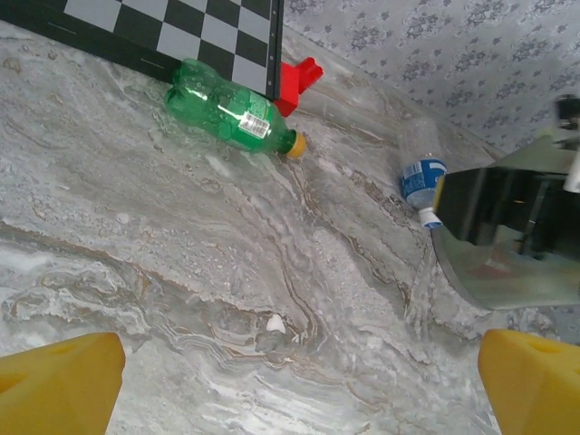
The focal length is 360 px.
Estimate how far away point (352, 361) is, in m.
0.397
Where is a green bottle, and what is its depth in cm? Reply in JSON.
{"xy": [206, 101], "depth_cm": 34.3}
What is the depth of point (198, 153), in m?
0.383
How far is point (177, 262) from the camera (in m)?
0.333
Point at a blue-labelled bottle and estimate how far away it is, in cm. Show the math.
Location: (421, 153)
Opposite edges: (419, 118), (427, 228)
Size in pixels = sqrt((427 - 419)^2 + (228 - 118)^2) = 110 px
Real size: about 16.7 cm
Distance from the camera = focal length * real size / size in pixels = 360 * 16.7 / 110 = 54.7 cm
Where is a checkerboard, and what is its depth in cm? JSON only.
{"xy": [232, 35], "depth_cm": 40.8}
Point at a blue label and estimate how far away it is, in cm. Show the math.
Location: (421, 176)
Opposite edges: (401, 184), (445, 167)
Size in pixels = sqrt((445 - 401)^2 + (184 - 167)^2) = 47 px
Real size: about 6.4 cm
Distance from the camera = focal length * real size / size in pixels = 360 * 6.4 / 47 = 49.0 cm
